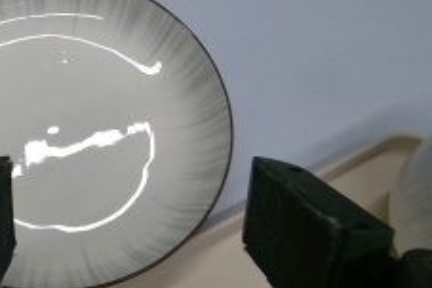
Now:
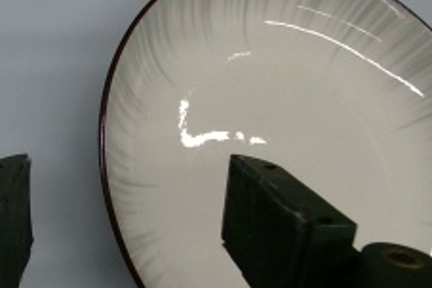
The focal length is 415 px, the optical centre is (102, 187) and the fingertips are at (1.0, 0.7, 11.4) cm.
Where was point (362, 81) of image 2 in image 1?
[103, 38]
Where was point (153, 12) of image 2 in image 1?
out of view
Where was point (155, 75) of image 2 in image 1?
out of view
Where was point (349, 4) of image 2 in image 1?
out of view
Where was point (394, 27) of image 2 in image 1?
out of view
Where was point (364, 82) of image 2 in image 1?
[104, 39]
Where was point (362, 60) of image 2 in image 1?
[98, 20]
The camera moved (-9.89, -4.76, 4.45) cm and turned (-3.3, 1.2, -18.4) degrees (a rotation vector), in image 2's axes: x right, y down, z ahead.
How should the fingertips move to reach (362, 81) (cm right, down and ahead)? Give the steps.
In image 1: (103, 38)
Lens distortion: small
With the camera's turn undone = (103, 38) rotated by (3.3, -1.2, 18.4) degrees = (146, 18)
Disparity in x = 146 - 362 = -216 px
Pixels from centre = 146 - 102 = 44 px
Depth = (focal length * move right - pixels from centre * move ahead) / disparity = (415 * (-9.89) - 44 * 4.45) / (-216) = (-4104.35 - 195.8) / (-216) = -4300.15 / (-216) = 19.9 cm
Right of the camera = (x - centre x) * depth / focal length = (362 - 102) * 19.9 / 415 = 12.5 cm
Down from the camera = (y - centre y) * depth / focal length = (81 - 187) * 19.9 / 415 = -5.1 cm
Offset = (right, down, depth) - fingertips = (12.5, -5.1, 19.9) - (1.0, 0.7, 11.4) = (11.5, -5.8, 8.5) cm
Is that point where the fingertips would close? no
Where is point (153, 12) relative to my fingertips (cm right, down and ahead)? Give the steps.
In image 1: out of view, so can't triangulate
Depth ≈ 15.2 cm
Right of the camera = (x - centre x) * depth / focal length = (153 - 102) * 15.2 / 415 = 1.9 cm
Down from the camera = (y - centre y) * depth / focal length = (12 - 187) * 15.2 / 415 = -6.4 cm
Offset = (right, down, depth) - fingertips = (1.9, -6.4, 15.2) - (1.0, 0.7, 11.4) = (0.9, -7.1, 3.8) cm
Is that point where the fingertips would close? no
